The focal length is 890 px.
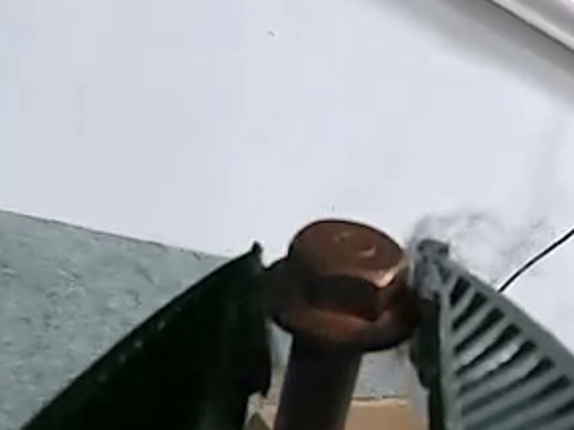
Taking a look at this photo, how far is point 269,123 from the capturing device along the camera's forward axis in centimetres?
54.5

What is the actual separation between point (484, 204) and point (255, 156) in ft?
0.714

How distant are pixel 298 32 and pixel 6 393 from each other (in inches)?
10.32

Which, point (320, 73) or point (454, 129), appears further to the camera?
point (454, 129)

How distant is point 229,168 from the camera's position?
548 millimetres

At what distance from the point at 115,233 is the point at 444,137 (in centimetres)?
24.1

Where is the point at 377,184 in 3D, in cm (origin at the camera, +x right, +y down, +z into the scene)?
(6.3, -2.1, 61.6)

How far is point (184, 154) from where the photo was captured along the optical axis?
0.527m

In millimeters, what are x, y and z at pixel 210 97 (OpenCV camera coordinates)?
(-45, -68, 514)

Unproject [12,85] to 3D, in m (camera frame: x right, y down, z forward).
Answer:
(-0.138, -0.066, 0.455)

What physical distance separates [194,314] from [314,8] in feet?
1.387

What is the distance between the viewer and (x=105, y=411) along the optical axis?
0.100m

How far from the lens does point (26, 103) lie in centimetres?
46.3

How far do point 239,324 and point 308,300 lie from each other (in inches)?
0.40

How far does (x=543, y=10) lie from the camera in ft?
1.894

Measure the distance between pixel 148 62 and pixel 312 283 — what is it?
0.384m

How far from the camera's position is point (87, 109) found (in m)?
0.481

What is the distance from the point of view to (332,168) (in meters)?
0.588

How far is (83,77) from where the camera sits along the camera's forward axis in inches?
18.52
